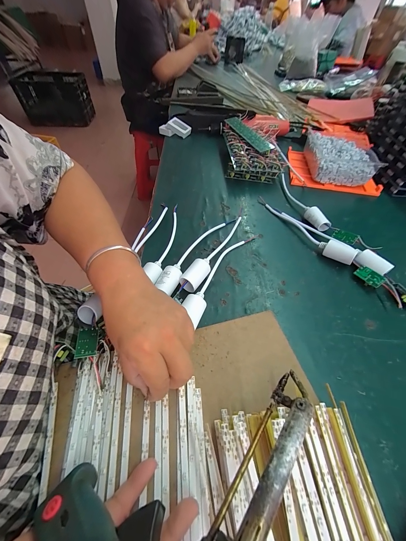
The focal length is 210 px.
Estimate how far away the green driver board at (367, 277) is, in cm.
30.9
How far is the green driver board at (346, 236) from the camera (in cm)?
36.1
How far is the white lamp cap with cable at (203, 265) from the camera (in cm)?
34.0
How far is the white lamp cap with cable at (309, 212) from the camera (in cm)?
42.4
